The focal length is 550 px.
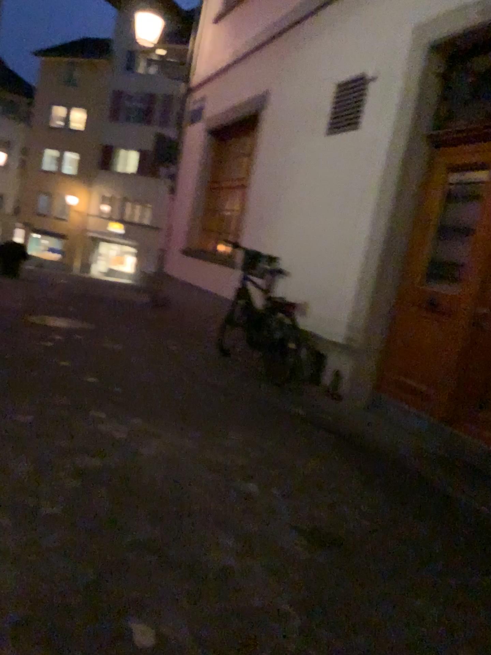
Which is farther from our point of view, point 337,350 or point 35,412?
point 337,350

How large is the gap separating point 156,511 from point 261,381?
2.57 metres

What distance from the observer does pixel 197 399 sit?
161 inches

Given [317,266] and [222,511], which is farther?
[317,266]

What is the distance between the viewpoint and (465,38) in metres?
3.88

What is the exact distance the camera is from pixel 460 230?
397 centimetres

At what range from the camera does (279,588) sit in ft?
6.45

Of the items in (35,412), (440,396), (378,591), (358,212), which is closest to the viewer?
(378,591)

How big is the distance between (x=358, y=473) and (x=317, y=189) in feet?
8.92

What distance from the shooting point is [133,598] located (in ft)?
5.89

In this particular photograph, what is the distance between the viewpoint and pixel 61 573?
1.87 metres

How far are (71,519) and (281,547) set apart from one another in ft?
2.81

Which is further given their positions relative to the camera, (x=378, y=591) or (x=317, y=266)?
(x=317, y=266)

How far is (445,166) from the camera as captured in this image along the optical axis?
408 cm

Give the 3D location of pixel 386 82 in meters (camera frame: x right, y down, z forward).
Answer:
(1.10, -1.86, 4.27)

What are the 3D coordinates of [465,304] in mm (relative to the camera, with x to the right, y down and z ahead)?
(1524, -109, 3781)

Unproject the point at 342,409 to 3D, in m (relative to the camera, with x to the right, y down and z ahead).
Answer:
(0.77, 0.70, 4.32)

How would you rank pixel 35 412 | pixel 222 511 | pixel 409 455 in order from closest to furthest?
1. pixel 222 511
2. pixel 35 412
3. pixel 409 455

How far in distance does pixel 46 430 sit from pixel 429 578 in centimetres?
204

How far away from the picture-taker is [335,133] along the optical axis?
477 cm

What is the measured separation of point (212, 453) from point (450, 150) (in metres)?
2.79

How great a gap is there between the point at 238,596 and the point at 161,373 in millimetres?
2823

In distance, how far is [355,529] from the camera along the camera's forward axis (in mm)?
2496
